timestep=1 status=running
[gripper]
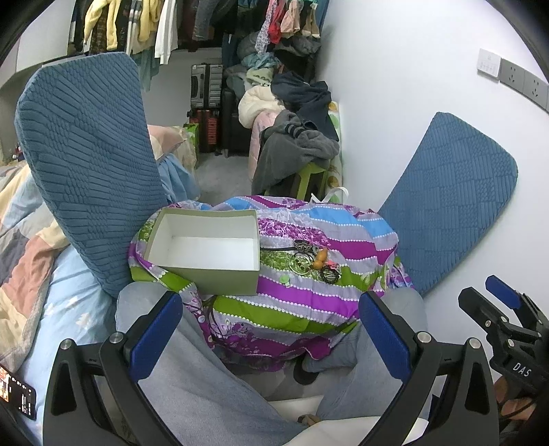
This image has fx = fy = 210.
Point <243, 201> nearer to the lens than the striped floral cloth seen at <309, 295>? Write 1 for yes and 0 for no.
0
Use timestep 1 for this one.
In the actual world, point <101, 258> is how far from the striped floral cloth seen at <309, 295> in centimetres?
44.9
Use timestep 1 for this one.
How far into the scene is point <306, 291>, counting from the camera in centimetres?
49.1
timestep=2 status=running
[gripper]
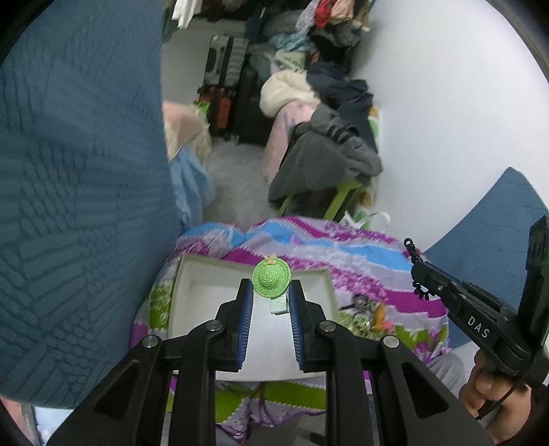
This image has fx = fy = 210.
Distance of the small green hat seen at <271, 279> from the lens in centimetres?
12.1
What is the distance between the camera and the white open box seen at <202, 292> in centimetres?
37.4
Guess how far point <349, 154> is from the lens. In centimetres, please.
73.0
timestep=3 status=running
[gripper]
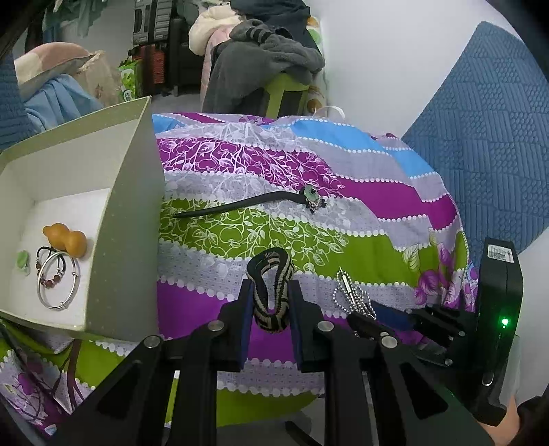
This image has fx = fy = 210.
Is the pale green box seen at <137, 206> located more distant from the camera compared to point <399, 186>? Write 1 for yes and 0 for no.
0
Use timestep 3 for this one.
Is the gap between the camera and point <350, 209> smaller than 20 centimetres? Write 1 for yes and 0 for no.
0
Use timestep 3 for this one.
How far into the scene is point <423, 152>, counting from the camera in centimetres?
33.3
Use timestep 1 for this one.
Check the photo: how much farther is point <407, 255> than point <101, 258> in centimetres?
27.8
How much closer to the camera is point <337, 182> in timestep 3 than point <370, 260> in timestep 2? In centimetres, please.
25.6
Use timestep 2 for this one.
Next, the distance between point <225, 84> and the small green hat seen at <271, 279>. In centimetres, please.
156.1
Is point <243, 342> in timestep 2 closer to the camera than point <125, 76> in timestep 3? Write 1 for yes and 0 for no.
1
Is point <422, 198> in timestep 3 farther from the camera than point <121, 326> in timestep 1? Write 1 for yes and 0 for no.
1
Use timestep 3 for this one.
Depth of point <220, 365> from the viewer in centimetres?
6.5
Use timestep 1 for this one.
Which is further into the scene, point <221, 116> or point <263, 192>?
point <221, 116>
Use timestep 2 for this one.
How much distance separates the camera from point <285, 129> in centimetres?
103.4
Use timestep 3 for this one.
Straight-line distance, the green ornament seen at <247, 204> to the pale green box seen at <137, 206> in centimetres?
12.2
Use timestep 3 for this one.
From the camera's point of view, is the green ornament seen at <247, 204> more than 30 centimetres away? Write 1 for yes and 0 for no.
0
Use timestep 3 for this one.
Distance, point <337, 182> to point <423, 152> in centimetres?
26.6
